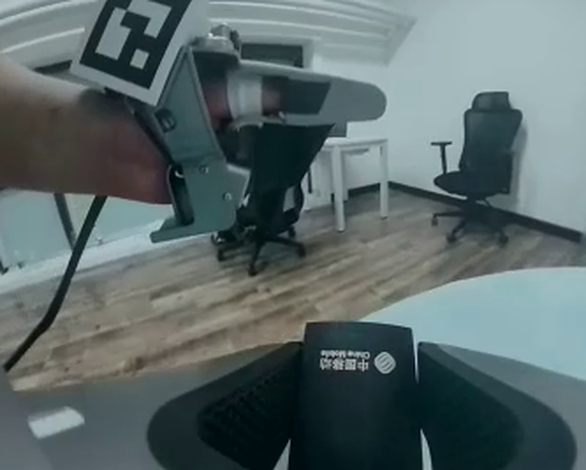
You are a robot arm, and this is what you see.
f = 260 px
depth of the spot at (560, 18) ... 35.8 inches
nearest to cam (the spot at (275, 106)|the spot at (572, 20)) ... the spot at (275, 106)
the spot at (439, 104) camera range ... 88.4 inches
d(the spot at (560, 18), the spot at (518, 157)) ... 46.5 inches
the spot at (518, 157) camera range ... 64.5 inches
